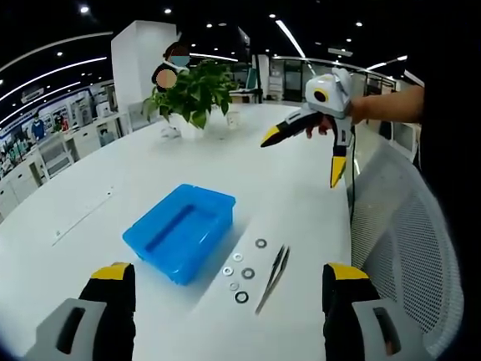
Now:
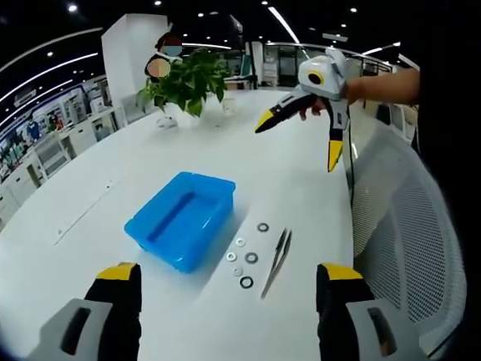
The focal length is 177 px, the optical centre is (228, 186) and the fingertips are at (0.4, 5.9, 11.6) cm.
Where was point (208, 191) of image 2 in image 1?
[208, 205]
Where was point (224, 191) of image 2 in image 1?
[224, 206]
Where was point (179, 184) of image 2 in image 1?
[180, 196]
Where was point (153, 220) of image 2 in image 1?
[152, 230]
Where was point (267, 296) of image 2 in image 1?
[262, 311]
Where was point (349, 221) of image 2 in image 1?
[348, 238]
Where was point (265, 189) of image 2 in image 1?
[265, 204]
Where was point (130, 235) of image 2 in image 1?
[128, 243]
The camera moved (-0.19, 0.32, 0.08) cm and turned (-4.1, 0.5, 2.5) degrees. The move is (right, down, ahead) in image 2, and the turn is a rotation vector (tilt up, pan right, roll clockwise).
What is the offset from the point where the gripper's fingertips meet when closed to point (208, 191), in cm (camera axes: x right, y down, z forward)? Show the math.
Match in image 1: (208, 205)
Lens distortion: small
With the camera's turn undone = (208, 205) rotated by (4.1, -0.5, -2.5) degrees = (207, 193)
Disparity in y = 193 - 191 = 2 px, too small to triangulate
Depth by eye ≈ 33.5 cm
Right of the camera = (x - centre x) * depth / focal length = (208 - 228) * 33.5 / 177 = -3.8 cm
Down from the camera = (y - centre y) * depth / focal length = (191 - 186) * 33.5 / 177 = 0.9 cm
Offset = (right, down, depth) - fingertips = (-3.8, 0.9, 33.5) - (0.4, 5.9, 11.6) = (-4.2, -5.0, 21.9) cm
Between the fingers? no
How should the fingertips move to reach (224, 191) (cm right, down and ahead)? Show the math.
Match in image 1: (224, 206)
Lens distortion: small
With the camera's turn undone = (224, 206) rotated by (4.1, -0.5, -2.5) degrees = (223, 193)
Disparity in y = 193 - 191 = 2 px, too small to triangulate
Depth by eye ≈ 31.5 cm
Right of the camera = (x - centre x) * depth / focal length = (224 - 228) * 31.5 / 177 = -0.7 cm
Down from the camera = (y - centre y) * depth / focal length = (191 - 186) * 31.5 / 177 = 0.9 cm
Offset = (right, down, depth) - fingertips = (-0.7, 0.9, 31.5) - (0.4, 5.9, 11.6) = (-1.1, -5.0, 19.9) cm
Between the fingers? no
